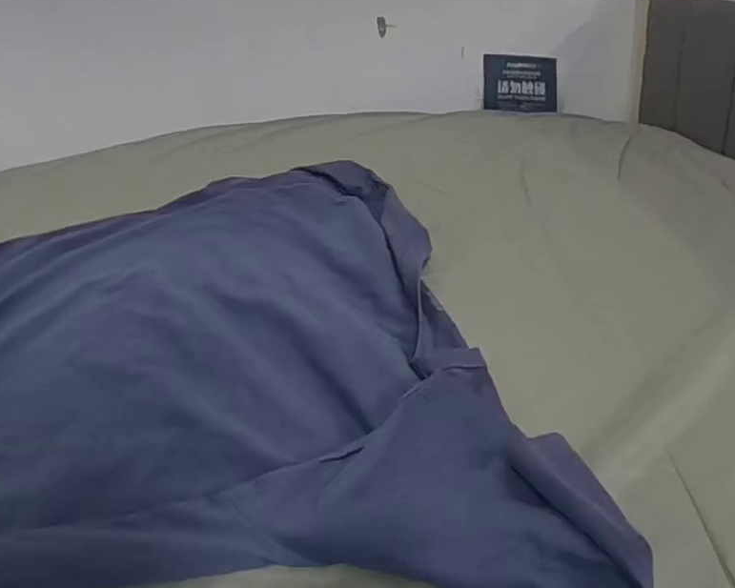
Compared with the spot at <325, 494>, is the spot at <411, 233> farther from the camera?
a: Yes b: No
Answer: a
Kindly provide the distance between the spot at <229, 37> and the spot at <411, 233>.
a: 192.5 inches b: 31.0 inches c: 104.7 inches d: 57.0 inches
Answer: b
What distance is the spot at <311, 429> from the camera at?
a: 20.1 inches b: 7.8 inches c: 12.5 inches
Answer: c
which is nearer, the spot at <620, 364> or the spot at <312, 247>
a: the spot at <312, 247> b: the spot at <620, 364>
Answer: b
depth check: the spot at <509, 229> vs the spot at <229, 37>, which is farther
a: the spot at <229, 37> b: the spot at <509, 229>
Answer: a
